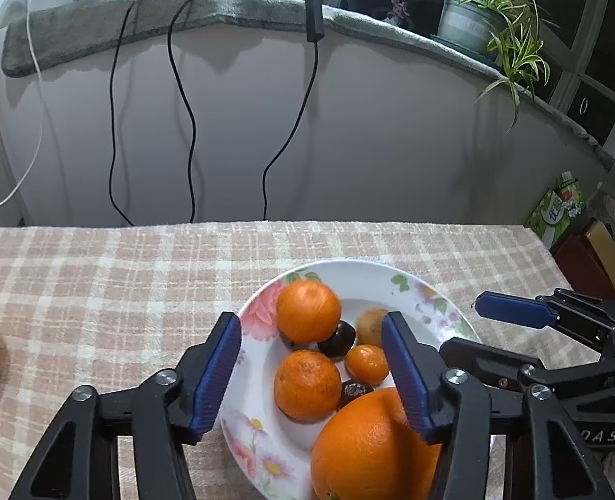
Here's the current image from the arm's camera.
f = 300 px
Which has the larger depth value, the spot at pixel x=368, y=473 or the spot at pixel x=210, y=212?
The spot at pixel x=210, y=212

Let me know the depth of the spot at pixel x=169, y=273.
8.3in

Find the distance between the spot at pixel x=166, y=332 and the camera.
7.0in

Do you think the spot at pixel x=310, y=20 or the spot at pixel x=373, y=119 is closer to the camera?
The spot at pixel x=310, y=20

